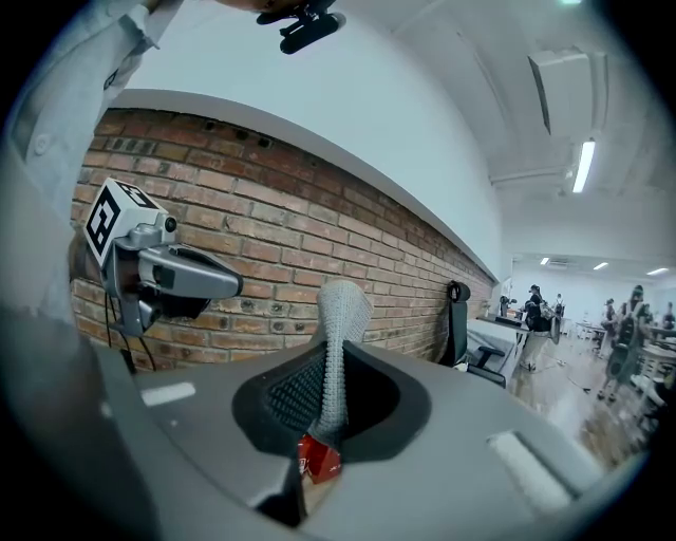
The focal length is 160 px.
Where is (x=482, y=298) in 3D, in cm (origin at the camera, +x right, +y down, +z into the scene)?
(235.3, 54.7, 205.0)

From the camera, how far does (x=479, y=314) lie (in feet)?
6.651

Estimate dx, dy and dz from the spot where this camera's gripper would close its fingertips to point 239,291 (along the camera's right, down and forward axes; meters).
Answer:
(-0.093, -0.026, 0.040)

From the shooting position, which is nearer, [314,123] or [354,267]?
[314,123]

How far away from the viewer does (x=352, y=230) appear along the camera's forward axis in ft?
2.104

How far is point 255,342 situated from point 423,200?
0.887 meters

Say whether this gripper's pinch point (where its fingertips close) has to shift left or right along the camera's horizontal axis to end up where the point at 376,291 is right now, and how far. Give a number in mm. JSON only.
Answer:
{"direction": "right", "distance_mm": 190}

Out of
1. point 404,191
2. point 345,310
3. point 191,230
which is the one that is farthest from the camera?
point 404,191

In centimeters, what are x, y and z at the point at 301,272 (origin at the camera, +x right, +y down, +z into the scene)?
(-12.5, 2.5, 54.3)

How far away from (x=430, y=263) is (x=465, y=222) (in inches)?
17.48

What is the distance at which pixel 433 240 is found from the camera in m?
0.995

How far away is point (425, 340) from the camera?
104.6 cm

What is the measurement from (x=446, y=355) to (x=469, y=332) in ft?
1.587

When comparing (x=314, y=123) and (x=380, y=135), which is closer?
(x=314, y=123)

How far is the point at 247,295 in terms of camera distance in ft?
1.499

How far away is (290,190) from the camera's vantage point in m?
0.503

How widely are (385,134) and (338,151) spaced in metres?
0.240

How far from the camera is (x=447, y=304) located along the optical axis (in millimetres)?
1205

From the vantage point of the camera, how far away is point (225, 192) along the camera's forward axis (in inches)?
15.72

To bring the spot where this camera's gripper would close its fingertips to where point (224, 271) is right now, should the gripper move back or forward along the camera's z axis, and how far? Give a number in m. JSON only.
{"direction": "forward", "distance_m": 0.036}

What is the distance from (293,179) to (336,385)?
0.580 m

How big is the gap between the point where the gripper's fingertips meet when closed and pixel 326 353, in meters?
0.015

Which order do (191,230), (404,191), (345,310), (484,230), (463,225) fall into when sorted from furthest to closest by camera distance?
(484,230) → (463,225) → (404,191) → (191,230) → (345,310)

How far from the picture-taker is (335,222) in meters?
0.599

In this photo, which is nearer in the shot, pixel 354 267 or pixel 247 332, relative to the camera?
pixel 247 332

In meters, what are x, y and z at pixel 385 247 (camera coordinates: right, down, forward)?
(0.227, -0.083, 0.746)

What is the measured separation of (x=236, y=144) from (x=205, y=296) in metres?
0.539
